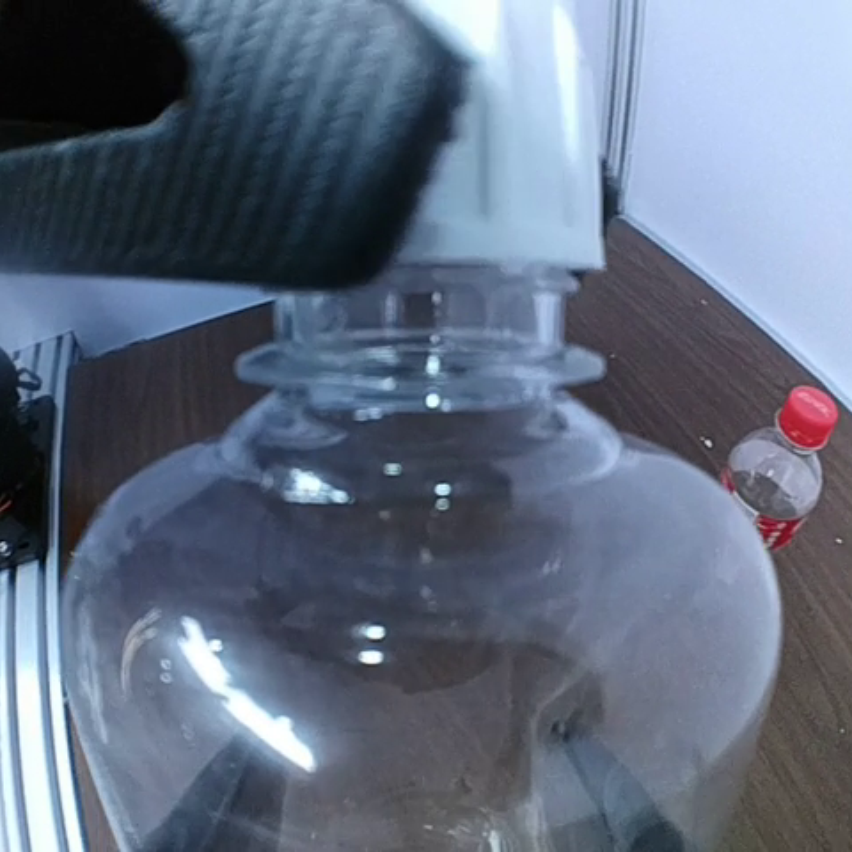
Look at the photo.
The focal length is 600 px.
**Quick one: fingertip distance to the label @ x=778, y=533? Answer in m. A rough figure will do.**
Distance from the claw tips to the label @ x=778, y=533 is estimated at 0.30m.

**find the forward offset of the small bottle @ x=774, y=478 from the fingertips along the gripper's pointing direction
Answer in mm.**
Counting only the direction the gripper points, the small bottle @ x=774, y=478 is ahead of the jaw tips by 189mm.

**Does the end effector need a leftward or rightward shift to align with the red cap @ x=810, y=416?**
To line up with the red cap @ x=810, y=416, the gripper must shift right.

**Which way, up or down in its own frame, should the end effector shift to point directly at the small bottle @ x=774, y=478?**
In the tool frame, the vertical direction toward the small bottle @ x=774, y=478 is down.

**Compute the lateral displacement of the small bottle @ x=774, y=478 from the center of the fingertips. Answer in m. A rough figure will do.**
Compared with the fingertips, the small bottle @ x=774, y=478 sits off to the side by 0.20m to the right.

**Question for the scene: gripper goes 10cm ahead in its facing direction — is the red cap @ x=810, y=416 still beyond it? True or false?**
True

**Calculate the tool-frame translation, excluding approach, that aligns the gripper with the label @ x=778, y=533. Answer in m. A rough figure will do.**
To center the label @ x=778, y=533 on the tool axis, the gripper moves 0.21m to the right and 0.09m down.

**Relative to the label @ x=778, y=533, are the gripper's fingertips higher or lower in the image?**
The gripper's fingertips are lower in the image.

